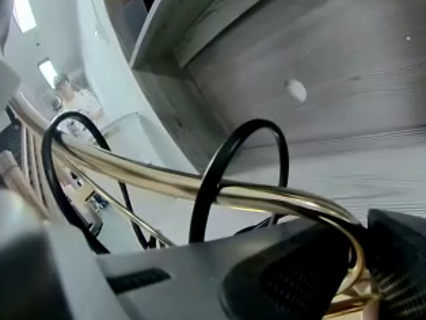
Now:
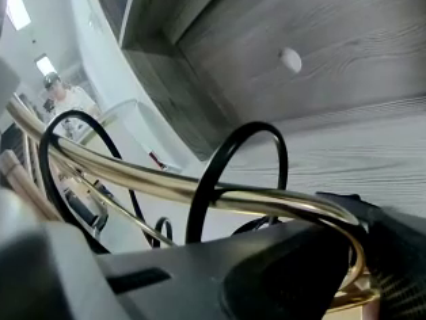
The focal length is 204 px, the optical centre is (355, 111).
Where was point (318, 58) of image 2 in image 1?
[322, 90]
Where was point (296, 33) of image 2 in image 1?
[302, 66]
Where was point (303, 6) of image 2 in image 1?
[309, 43]
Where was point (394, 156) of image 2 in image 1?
[389, 186]
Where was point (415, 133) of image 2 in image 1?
[409, 164]
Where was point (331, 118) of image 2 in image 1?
[332, 146]
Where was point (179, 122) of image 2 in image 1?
[185, 142]
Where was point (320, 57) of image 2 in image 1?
[324, 89]
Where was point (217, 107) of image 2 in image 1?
[222, 128]
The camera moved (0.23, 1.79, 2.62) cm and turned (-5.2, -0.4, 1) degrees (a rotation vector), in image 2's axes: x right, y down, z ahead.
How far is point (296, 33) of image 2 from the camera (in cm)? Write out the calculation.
Same point in image 1: (302, 66)
Lens distortion: too large to triangulate
Estimated depth ~ 29.5 cm
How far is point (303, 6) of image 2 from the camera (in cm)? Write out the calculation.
Same point in image 1: (309, 43)
Lens distortion: too large to triangulate
Estimated depth ~ 26.5 cm
